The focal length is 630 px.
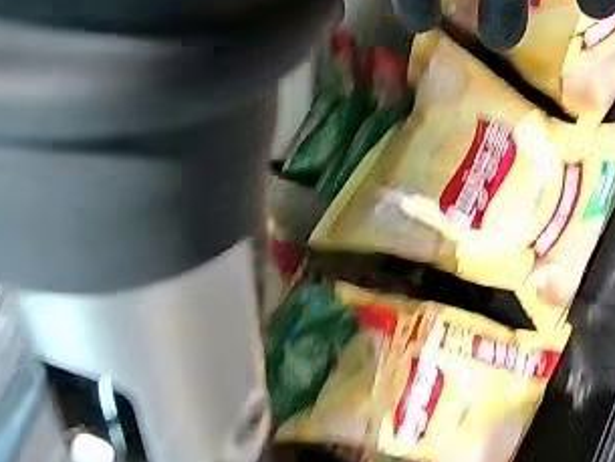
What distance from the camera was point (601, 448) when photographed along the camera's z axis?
1.566ft

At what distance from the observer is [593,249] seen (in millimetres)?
471

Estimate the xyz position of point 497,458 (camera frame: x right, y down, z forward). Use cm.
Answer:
(14.5, 17.3, 48.7)

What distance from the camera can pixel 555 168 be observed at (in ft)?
1.476

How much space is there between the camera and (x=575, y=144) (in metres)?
0.454

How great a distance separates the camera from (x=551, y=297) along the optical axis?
1.569 feet

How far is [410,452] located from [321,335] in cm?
10.8

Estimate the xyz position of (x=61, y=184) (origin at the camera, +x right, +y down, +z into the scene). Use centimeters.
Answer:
(-2.1, -0.4, 5.9)

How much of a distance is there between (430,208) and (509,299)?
0.104m

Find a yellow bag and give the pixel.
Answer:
(490,176)

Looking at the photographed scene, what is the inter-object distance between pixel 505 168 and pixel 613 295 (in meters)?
0.146

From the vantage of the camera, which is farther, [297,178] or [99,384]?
[297,178]

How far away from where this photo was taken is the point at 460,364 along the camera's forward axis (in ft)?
1.566

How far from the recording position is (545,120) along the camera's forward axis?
45.4 centimetres

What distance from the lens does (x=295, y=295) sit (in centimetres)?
50.7

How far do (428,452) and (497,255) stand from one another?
0.512 ft

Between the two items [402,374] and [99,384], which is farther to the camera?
[402,374]
